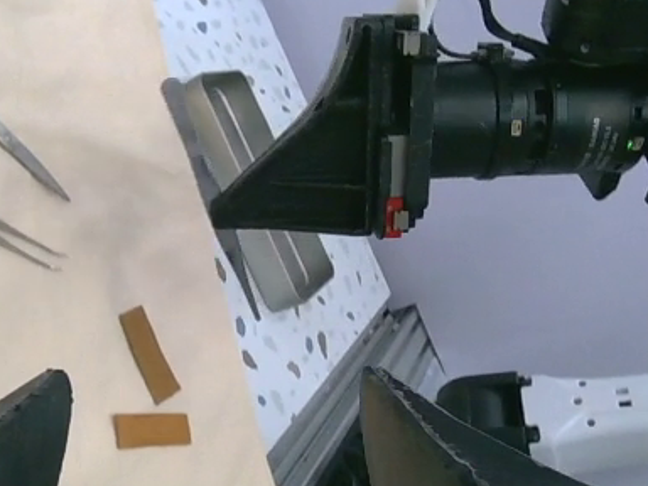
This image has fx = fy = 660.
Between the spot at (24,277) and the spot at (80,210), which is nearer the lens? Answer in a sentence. In this photo, of the spot at (80,210) and the spot at (24,277), the one closer to the camera is the spot at (24,277).
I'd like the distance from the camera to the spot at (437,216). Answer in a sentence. The distance between the lens and the spot at (437,216) is 793 millimeters.
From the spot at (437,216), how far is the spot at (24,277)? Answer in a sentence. The spot at (437,216) and the spot at (24,277) are 552 millimeters apart.
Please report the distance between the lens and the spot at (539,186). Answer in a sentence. The spot at (539,186) has a depth from the camera of 749 millimeters.
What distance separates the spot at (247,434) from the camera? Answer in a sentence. The range from the camera to the spot at (247,434) is 440 millimeters.
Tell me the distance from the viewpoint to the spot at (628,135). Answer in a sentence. Along the camera's viewing axis, the spot at (628,135) is 324 millimeters out.
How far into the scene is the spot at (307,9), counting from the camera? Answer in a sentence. Along the camera's viewing axis, the spot at (307,9) is 773 millimeters out.
